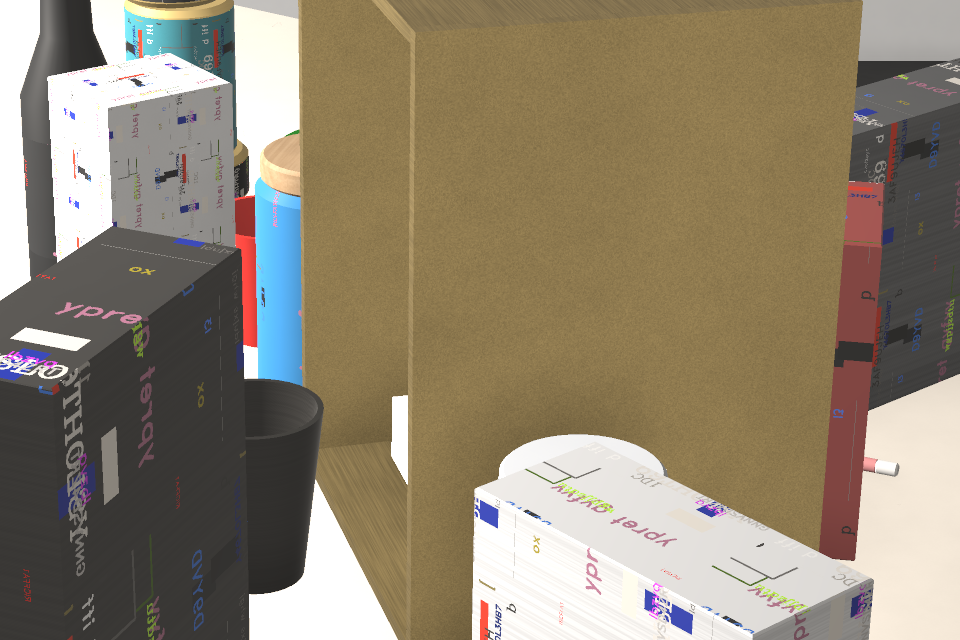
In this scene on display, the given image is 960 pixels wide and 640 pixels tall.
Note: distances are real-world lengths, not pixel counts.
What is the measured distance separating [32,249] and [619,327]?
532 mm

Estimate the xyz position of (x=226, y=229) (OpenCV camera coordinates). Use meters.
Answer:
(-0.142, -0.051, 1.433)

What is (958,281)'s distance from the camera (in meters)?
1.510

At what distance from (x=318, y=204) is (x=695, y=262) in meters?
0.259

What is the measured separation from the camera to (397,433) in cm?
138.9

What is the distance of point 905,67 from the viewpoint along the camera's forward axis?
14.694ft

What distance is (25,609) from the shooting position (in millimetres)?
1029

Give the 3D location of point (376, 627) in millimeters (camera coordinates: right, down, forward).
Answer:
(-51, 151, 1256)

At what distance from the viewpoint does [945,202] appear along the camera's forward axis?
147.6 centimetres

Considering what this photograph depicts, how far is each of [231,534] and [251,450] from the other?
8.9 cm

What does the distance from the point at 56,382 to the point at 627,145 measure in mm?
298

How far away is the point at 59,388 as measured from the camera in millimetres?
988

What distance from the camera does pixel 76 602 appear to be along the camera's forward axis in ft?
3.379

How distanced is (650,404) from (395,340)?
9.37 inches

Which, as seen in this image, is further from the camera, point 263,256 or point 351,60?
point 263,256

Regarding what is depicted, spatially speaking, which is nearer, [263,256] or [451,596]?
[451,596]

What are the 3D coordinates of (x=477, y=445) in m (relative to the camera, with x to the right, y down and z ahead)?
(-0.001, 0.058, 1.187)

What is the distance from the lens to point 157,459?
3.531 feet

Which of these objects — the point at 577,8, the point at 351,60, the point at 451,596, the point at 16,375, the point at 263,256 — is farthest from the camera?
the point at 263,256

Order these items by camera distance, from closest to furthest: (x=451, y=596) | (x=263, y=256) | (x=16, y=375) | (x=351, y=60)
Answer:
(x=16, y=375), (x=451, y=596), (x=351, y=60), (x=263, y=256)

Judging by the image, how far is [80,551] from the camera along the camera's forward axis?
1026 mm

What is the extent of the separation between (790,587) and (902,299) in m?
0.624
